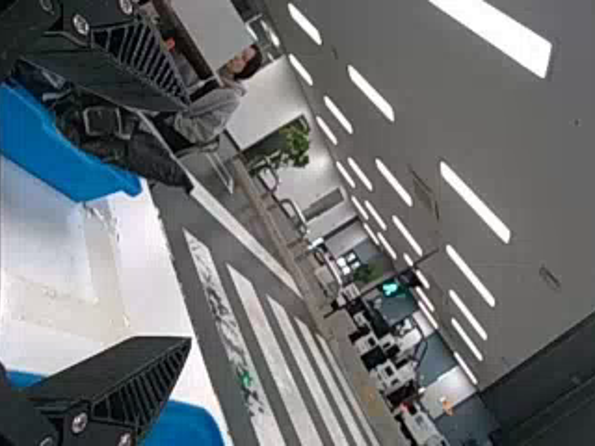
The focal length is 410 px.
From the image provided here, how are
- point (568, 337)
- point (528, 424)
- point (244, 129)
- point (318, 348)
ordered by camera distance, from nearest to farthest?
point (528, 424)
point (568, 337)
point (318, 348)
point (244, 129)

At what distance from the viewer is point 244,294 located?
4016 mm

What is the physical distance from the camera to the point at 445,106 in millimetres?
3945

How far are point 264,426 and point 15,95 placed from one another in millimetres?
2643

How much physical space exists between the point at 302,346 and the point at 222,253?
1.634 m

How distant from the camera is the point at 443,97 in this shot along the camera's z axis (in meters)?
3.857

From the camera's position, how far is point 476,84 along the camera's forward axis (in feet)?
10.557

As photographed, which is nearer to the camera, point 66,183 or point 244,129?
point 66,183

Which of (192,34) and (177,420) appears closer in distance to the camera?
(177,420)

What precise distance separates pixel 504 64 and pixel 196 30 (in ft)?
7.040

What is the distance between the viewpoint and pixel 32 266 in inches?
16.68

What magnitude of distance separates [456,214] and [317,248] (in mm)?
3207

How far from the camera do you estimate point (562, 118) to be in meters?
2.489

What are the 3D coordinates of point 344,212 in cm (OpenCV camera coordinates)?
(94.3, -20.1, 783.9)

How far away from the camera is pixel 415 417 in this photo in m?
8.483

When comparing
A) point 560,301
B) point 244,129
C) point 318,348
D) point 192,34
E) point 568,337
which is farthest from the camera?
point 244,129

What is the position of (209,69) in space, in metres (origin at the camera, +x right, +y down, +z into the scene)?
(-0.398, -0.703, 1.887)

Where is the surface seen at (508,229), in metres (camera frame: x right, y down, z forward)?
(2.289, 0.070, 4.162)

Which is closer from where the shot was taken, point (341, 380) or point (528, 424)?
point (528, 424)

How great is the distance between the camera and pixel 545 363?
1.415 m

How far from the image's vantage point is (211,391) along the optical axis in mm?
594

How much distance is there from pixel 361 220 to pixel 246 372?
17.744ft

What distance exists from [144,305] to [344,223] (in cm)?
743.9
